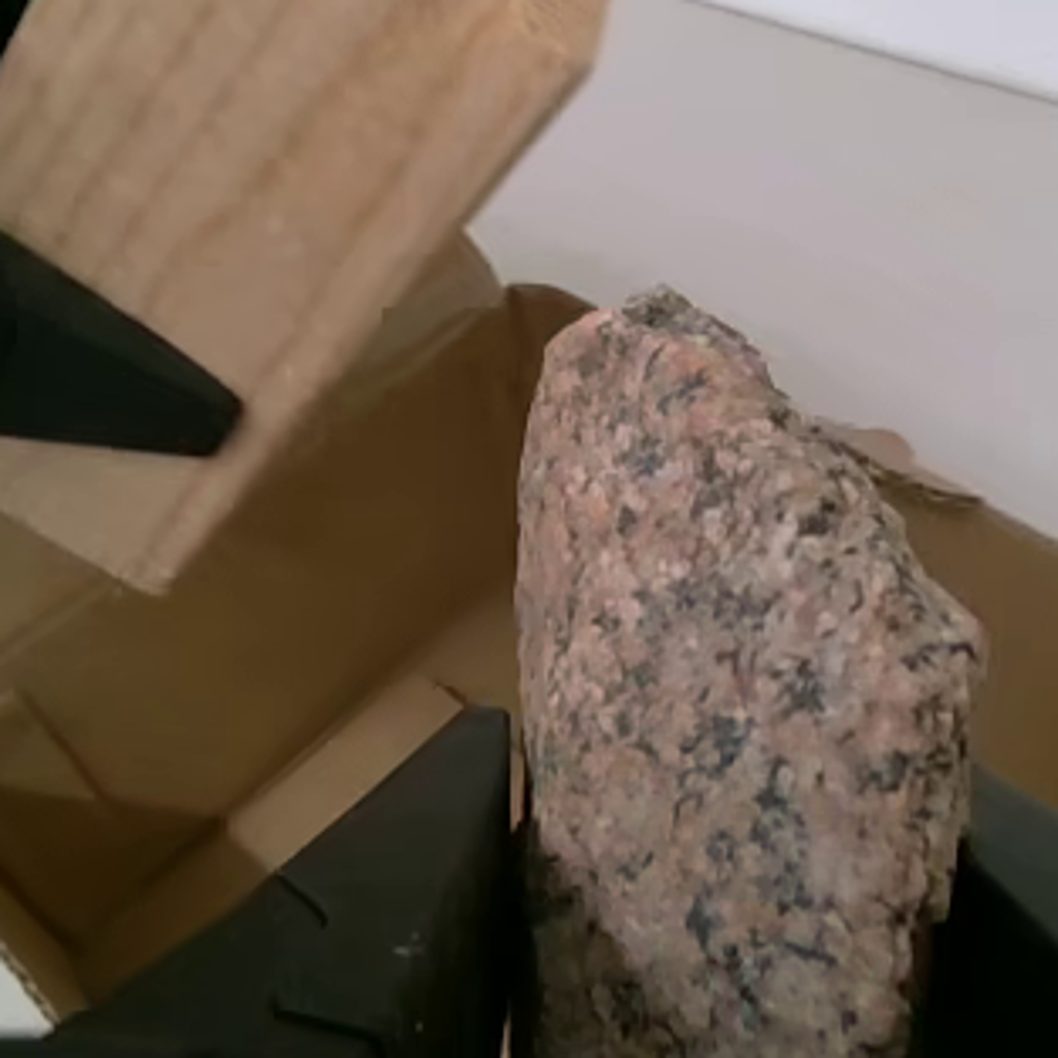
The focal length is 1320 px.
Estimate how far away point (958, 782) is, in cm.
7.5
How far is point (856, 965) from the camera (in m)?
0.07
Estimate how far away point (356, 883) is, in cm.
7.3
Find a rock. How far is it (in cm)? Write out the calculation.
Pixel: (752, 677)
Opposite edges: (533, 813), (963, 817)
Apparent size = √((963 - 533)² + (817 - 813)²) = 430 px
Real size ≈ 2.6 cm
Distance = focal length × real size / apparent size = 1320 × 2.6 / 430 = 8.0 cm
